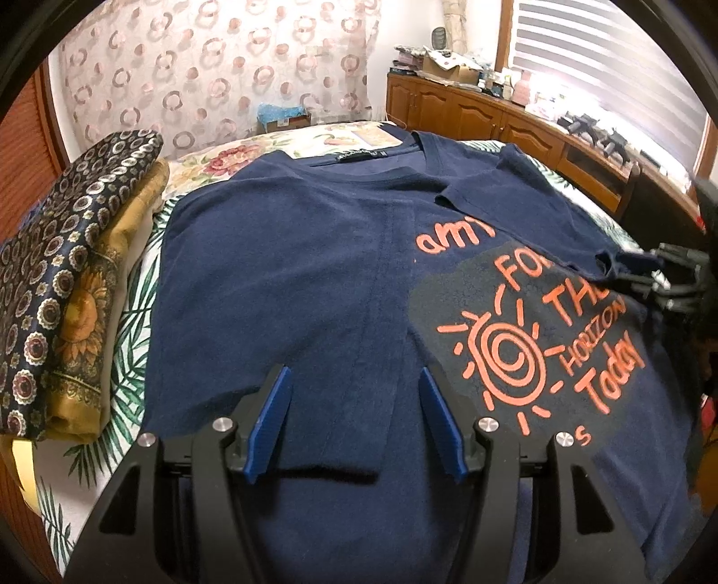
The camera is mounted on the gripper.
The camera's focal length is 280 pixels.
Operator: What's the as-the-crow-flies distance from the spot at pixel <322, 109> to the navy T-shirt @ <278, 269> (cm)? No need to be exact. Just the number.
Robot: 205
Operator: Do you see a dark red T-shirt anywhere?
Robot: nope
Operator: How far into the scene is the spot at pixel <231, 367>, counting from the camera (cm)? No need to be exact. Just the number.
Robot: 12
